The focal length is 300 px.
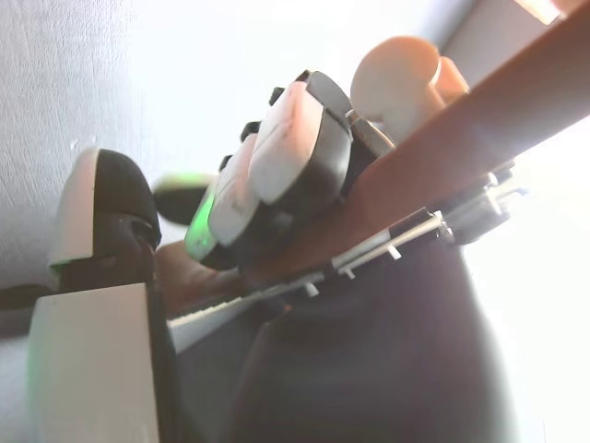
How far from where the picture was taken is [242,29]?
13.6 centimetres

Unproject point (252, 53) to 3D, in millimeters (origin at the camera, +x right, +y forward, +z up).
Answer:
(-30, 149, 88)

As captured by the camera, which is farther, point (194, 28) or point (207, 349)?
point (207, 349)

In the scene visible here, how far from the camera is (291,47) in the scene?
0.16 metres

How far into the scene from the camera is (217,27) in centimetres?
12.7

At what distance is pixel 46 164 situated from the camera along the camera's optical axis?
123 millimetres

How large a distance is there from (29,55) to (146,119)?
0.05 metres

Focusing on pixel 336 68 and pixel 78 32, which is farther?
pixel 336 68

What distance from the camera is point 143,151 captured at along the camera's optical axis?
151 mm

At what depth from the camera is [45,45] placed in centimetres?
9.2

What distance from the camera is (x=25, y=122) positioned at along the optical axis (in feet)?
0.34

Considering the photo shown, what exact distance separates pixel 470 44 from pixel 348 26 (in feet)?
0.54

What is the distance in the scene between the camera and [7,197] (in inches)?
4.80

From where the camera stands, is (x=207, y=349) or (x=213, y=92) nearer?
(x=213, y=92)

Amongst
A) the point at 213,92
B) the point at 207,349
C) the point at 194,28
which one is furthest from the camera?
the point at 207,349

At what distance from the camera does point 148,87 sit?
12.7 centimetres

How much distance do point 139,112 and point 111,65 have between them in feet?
0.08

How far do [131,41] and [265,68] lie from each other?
2.74 inches

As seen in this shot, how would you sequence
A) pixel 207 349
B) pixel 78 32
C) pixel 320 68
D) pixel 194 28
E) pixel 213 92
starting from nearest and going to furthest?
pixel 78 32
pixel 194 28
pixel 213 92
pixel 320 68
pixel 207 349

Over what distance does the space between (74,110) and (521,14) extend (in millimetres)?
320

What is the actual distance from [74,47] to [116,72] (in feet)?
0.05

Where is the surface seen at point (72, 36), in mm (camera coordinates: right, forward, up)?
(-79, 96, 64)

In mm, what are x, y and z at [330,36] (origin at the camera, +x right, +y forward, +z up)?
(11, 176, 114)
